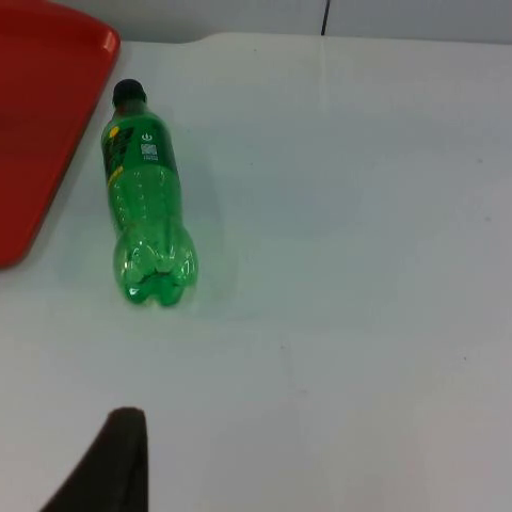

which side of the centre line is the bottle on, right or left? Left.
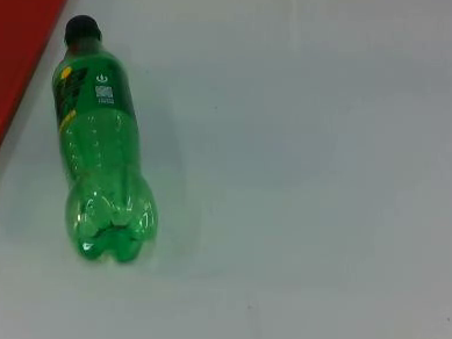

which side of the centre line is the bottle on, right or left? Left.
